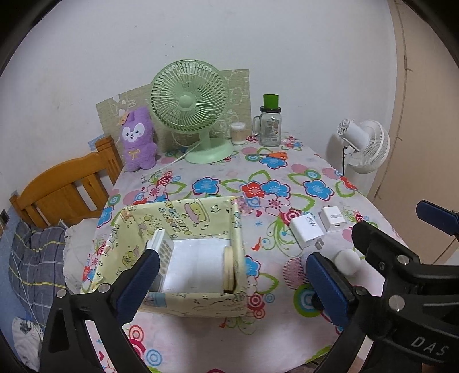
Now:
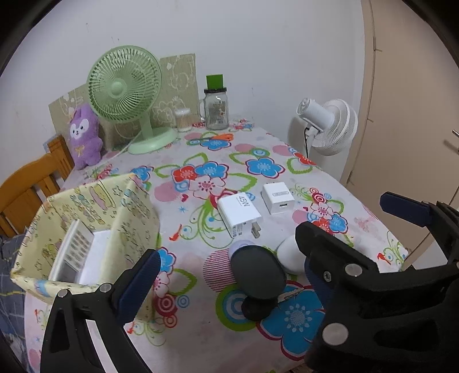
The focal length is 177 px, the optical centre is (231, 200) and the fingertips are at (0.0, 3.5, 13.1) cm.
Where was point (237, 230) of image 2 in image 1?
[307, 244]
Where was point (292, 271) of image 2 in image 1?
[345, 275]
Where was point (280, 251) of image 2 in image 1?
[336, 261]
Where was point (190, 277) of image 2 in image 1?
[273, 279]
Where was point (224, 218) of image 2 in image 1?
[296, 234]
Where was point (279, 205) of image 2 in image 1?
[335, 225]
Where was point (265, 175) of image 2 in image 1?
[320, 197]
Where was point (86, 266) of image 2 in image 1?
[170, 271]
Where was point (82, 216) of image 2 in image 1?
[167, 226]
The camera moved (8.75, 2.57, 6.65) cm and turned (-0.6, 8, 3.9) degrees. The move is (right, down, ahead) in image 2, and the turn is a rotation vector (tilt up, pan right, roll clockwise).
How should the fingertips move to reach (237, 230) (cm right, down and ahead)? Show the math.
Match in image 1: (307, 244)
Lens distortion: too large to triangulate
Estimated depth: about 23.0 cm
Right of the camera = (x - centre x) * depth / focal length = (237 - 231) * 23.0 / 177 = 0.8 cm
Down from the camera = (y - centre y) * depth / focal length = (230 - 200) * 23.0 / 177 = 3.9 cm
Offset = (right, down, depth) - fingertips = (0.8, 3.9, 23.0) - (0.0, 3.5, 13.1) = (0.8, 0.4, 9.9) cm
Would the fingertips close on that exact spot? no
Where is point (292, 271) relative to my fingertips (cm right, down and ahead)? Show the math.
Match in image 1: (345, 275)
Lens distortion: too large to triangulate
Estimated depth: about 18.3 cm
Right of the camera: about 7.0 cm
Down from the camera: about 8.2 cm
Offset = (right, down, depth) - fingertips = (7.0, 8.2, 18.3) - (0.0, 3.5, 13.1) = (7.0, 4.7, 5.2) cm
Would the fingertips close on that exact spot? no
